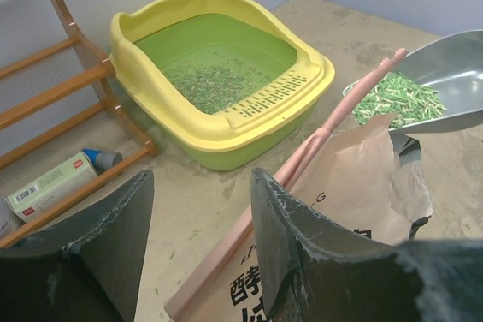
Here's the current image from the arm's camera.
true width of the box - 4 cm
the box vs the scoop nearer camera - the scoop
